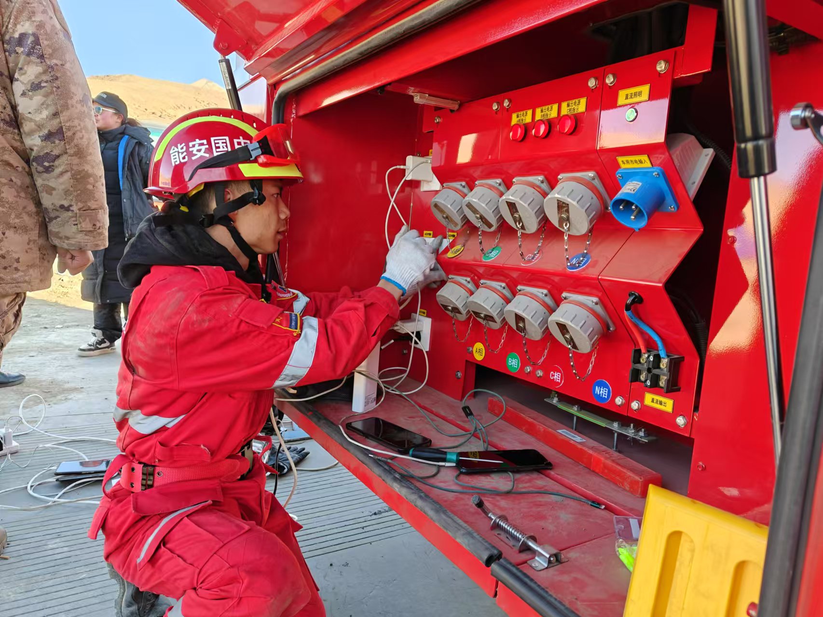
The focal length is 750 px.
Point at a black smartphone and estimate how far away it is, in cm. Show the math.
Position in the image: (501, 460)
Edge pixels: (457, 462), (550, 462)
Apparent size = 550 - 457 = 93 px
True size ≈ 15.9 cm
Distance from the camera = focal length * true size / apparent size = 750 * 15.9 / 93 = 128.2 cm
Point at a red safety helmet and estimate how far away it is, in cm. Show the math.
Position in the image: (220, 153)
Edge pixels: (152, 159), (291, 144)
Apparent size = sqrt((291 - 152)^2 + (159 - 144)^2) = 140 px
True size ≈ 25.7 cm
Distance from the camera = focal length * true size / apparent size = 750 * 25.7 / 140 = 137.7 cm
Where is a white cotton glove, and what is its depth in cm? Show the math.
Position in the image: (410, 259)
Edge pixels: (398, 287), (419, 232)
Apparent size = sqrt((419 - 398)^2 + (287 - 232)^2) = 59 px
True size ≈ 11.6 cm
Distance from the camera = focal length * true size / apparent size = 750 * 11.6 / 59 = 147.5 cm
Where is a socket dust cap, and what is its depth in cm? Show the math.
Position in the image: (577, 326)
Edge pixels: (553, 313), (599, 339)
Apparent size = sqrt((599 - 553)^2 + (339 - 313)^2) = 53 px
True size ≈ 8.6 cm
Distance from the camera = focal length * true size / apparent size = 750 * 8.6 / 53 = 121.7 cm
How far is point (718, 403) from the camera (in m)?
1.000
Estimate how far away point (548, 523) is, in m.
1.118
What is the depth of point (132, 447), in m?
1.343
